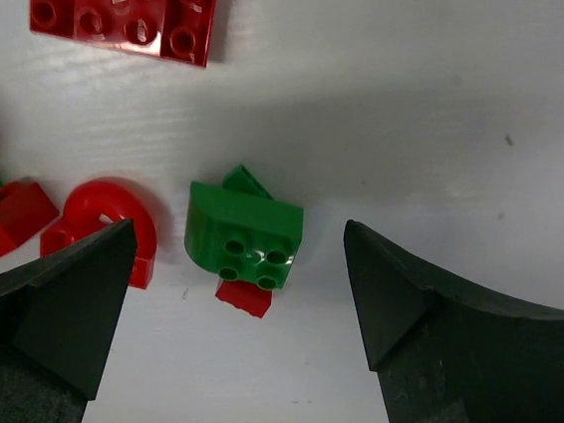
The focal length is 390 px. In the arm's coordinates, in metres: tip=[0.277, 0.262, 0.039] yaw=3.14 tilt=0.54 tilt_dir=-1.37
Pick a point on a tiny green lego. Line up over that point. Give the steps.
Tiny green lego: at (241, 235)
Going straight down, the gripper lands at: (238, 230)
Offset right in the image ≈ 0.001 m
Offset up in the image ≈ 0.000 m
Image right, in the arm's axes = (cos(yaw), sin(yaw)) = (cos(3.14), sin(3.14)) = (-1.000, 0.002)
Image up, in the arm's axes = (-sin(yaw), cos(yaw)) = (-0.002, -1.000)
Move = offset right · image right + offset up · image up = 0.001 · (-1.000, 0.002) + 0.000 · (-0.002, -1.000) = (-0.001, 0.000) m
Target = tip + move = (0.277, 0.262) + (-0.001, 0.000) = (0.276, 0.262) m
Length of the move = √((-0.001)² + 0.000²) = 0.001 m
Lined up already (within 0.02 m)? 0.001 < 0.02, so yes
